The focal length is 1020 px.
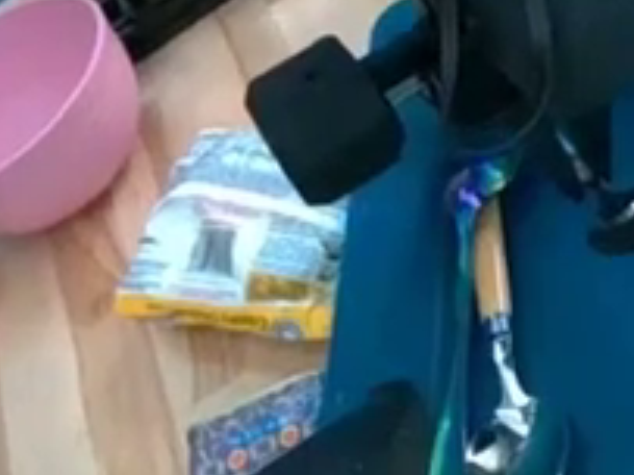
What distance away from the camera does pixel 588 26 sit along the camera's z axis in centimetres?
26.2

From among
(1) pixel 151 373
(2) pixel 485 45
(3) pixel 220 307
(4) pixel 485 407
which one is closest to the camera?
(2) pixel 485 45

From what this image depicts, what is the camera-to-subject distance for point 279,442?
1.278 feet

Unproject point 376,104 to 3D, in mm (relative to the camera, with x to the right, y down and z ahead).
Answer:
(20, -41, 322)

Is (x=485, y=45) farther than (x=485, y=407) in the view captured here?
No

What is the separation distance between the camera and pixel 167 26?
0.68m

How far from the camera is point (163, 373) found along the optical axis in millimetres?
511

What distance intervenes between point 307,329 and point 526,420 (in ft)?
0.36

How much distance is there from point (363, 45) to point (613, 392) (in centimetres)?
27.8

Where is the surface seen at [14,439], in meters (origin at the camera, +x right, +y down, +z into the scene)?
(-0.142, 0.098, 0.539)

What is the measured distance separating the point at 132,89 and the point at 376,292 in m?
0.27

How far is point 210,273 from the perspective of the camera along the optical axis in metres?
0.47

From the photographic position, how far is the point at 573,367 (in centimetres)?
38.8

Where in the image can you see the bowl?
[17,117]

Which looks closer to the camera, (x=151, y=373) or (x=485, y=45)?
(x=485, y=45)

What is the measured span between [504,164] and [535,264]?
45 millimetres

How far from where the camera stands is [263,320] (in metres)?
0.45

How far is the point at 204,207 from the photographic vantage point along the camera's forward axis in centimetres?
48.6
